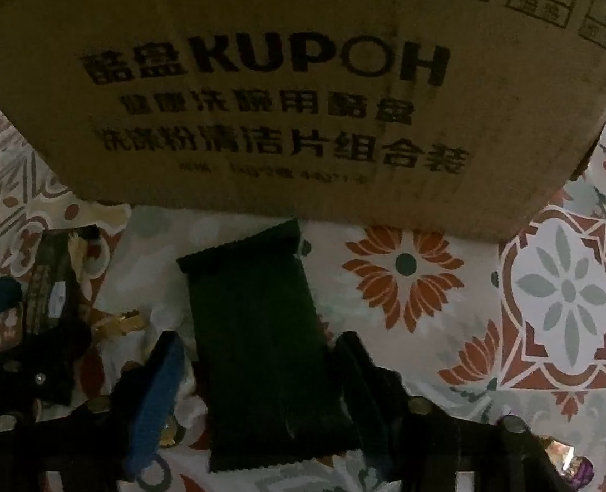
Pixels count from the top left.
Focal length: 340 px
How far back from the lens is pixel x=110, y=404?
The camera is 7.1 cm from pixel x=110, y=404.
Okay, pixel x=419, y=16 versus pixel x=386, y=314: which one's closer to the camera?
pixel x=419, y=16
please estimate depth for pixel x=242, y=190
It's about 13.7 cm away.
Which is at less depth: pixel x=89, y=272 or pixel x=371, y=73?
Pixel x=371, y=73 is closer to the camera.
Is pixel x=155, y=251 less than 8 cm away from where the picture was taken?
No
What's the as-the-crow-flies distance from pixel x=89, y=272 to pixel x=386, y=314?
~14.1 cm
